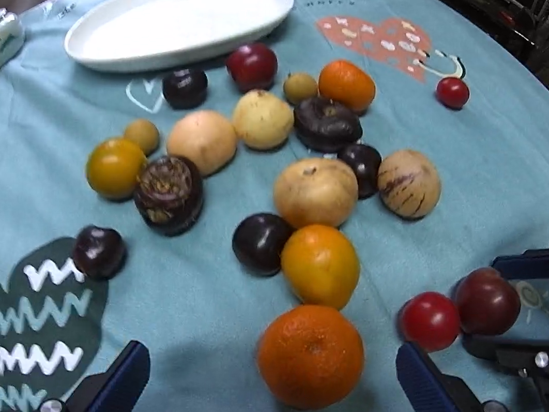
If a robot used the dark red fruit at 451,91's position as its estimate of where the orange at 310,353 is, which way would that estimate be off in the image, right or left? Answer: right
If you packed items into a bag while scanning the picture left to right, would the orange at 310,353 go in after the dark red fruit at 451,91? Answer: no
Consider two claims. First: the orange at 310,353 is farther from the lens than the dark red fruit at 451,91. Second: the dark red fruit at 451,91 is farther from the lens than the orange at 310,353. Which one is correct, the second claim or the first claim? Answer: the second claim
